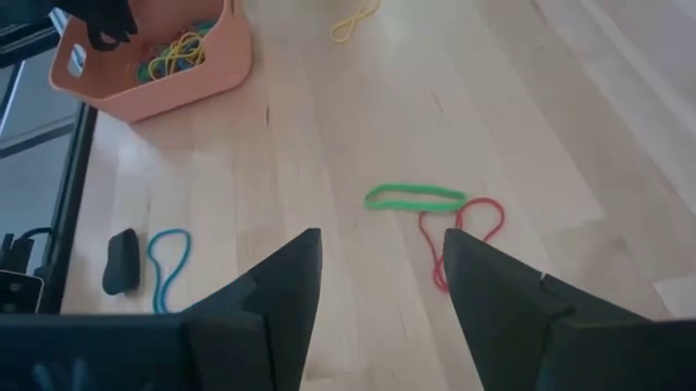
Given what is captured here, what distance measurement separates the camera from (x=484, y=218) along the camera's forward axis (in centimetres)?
26.8

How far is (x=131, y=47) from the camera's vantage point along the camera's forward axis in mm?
452

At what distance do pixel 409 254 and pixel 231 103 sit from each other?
0.858ft

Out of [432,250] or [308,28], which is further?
[308,28]

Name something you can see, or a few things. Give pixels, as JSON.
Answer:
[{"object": "green band", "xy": [414, 198]}]

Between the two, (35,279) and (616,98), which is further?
(35,279)

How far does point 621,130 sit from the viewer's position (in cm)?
27.1

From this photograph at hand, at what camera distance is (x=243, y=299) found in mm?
64

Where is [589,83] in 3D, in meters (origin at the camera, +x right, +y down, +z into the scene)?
(0.205, -0.094, 0.295)

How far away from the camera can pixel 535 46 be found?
0.325 metres

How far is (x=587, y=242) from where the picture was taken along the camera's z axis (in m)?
0.243

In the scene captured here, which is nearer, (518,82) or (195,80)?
(518,82)

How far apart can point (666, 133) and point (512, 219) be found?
0.132m

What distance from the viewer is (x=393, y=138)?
32.0 centimetres

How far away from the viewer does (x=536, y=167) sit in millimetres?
275

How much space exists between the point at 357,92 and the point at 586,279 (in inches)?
9.84

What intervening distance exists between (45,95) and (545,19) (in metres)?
0.642

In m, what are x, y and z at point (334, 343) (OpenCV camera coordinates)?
(-0.009, 0.108, 0.257)
